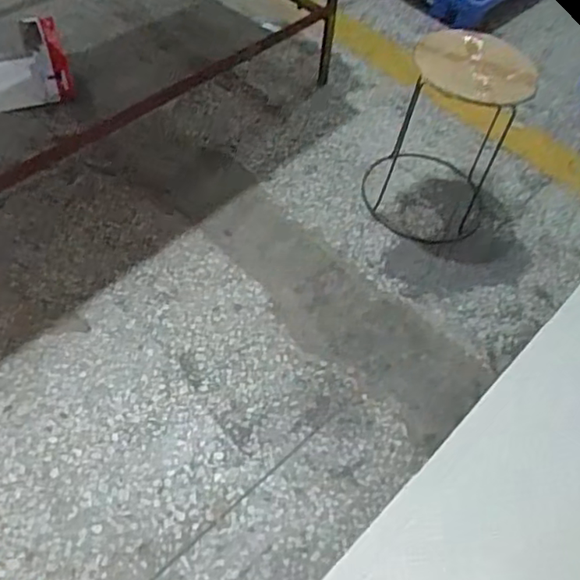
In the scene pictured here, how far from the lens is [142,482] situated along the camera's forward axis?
1.18 meters

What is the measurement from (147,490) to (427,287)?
0.81 m

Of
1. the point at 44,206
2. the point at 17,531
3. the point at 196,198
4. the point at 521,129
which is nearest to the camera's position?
the point at 17,531

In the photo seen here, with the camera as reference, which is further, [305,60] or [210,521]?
[305,60]

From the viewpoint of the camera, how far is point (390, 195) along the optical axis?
1657 millimetres

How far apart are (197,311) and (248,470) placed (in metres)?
0.39

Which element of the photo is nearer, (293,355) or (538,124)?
(293,355)

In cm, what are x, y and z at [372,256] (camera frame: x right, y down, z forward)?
(20.8, -8.6, 153.8)

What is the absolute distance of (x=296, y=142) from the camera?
68.22 inches

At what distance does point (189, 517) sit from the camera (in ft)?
3.75

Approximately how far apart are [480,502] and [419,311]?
0.97 meters

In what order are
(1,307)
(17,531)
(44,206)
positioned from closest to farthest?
(17,531) → (1,307) → (44,206)

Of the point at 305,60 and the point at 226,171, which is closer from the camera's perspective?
the point at 226,171

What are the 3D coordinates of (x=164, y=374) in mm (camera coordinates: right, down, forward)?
(-269, 182, 1304)

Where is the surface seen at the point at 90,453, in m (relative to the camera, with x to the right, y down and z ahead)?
(-0.392, 0.321, 1.194)

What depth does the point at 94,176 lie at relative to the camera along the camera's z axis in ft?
5.20

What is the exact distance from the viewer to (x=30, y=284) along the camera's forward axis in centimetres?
139.6

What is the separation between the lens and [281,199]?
161.6cm

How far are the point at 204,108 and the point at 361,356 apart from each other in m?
0.93

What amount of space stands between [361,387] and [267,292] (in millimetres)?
314

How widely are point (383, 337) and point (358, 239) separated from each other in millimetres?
287

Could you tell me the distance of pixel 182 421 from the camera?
4.090ft

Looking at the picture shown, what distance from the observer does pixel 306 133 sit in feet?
5.76
